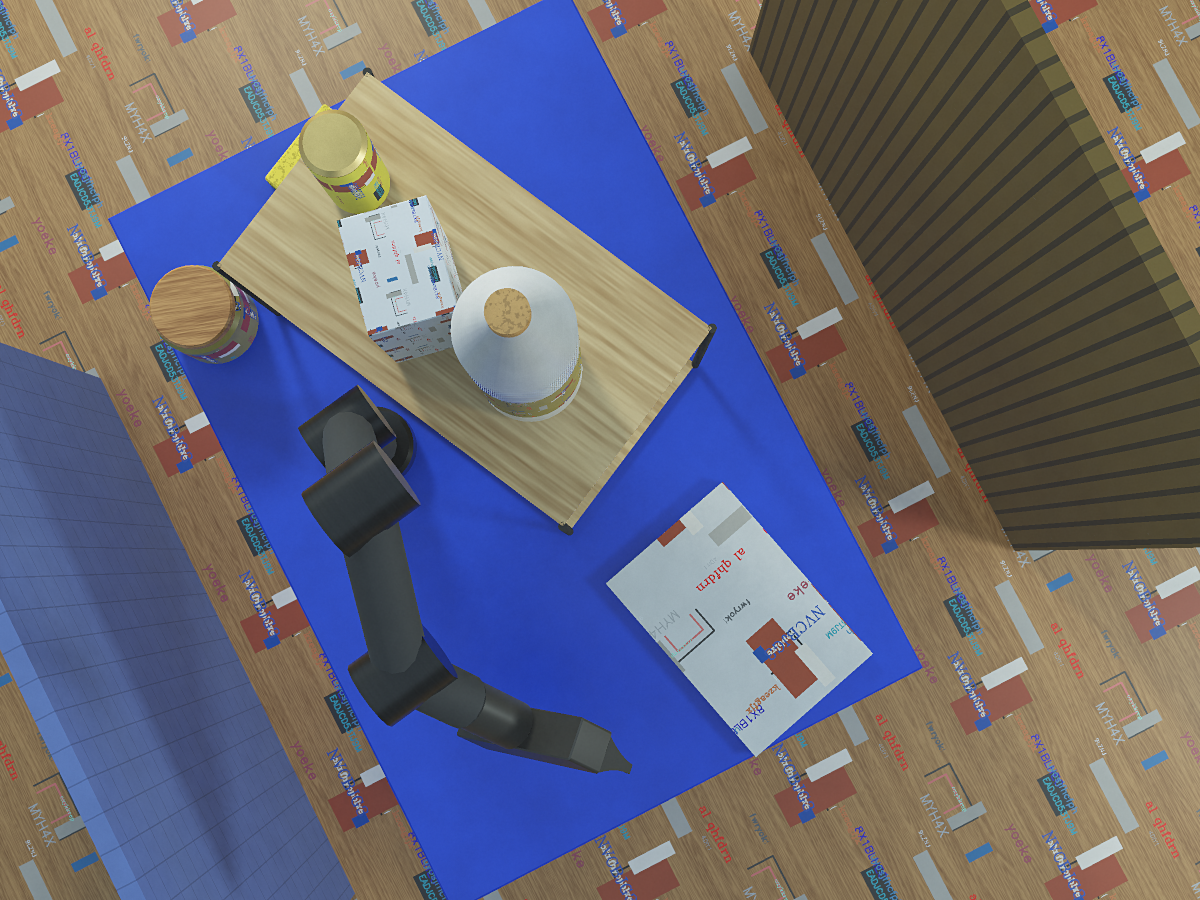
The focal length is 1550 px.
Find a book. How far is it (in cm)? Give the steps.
Pixel: (739, 619)
Endpoints: (664, 532), (813, 704)
Size in pixels = √((813 - 664)² + (704 - 532)²) = 228 px
Real size ≈ 22.3 cm
Depth = focal length × real size / size in pixels = 1550 × 22.3 / 228 = 151.6 cm
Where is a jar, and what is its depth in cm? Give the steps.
Pixel: (203, 314)
Endpoints: (158, 283), (247, 349)
Size in pixels = √((247 - 158)² + (349 - 283)²) = 111 px
Real size ≈ 11.0 cm
Depth = focal length × real size / size in pixels = 1550 × 11.0 / 111 = 153.6 cm
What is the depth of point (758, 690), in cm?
152.2
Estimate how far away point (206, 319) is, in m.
1.458
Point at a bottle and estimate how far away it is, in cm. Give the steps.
Pixel: (519, 342)
Endpoints: (455, 352), (578, 336)
Size in pixels = √((578 - 455)² + (352 - 336)²) = 124 px
Real size ≈ 8.5 cm
Depth = focal length × real size / size in pixels = 1550 × 8.5 / 124 = 106.2 cm
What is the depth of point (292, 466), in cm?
155.0
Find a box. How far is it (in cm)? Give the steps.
Pixel: (403, 277)
Endpoints: (357, 294), (455, 267)
Size in pixels = √((455 - 357)² + (294 - 267)²) = 102 px
Real size ≈ 7.5 cm
Depth = focal length × real size / size in pixels = 1550 × 7.5 / 102 = 114.0 cm
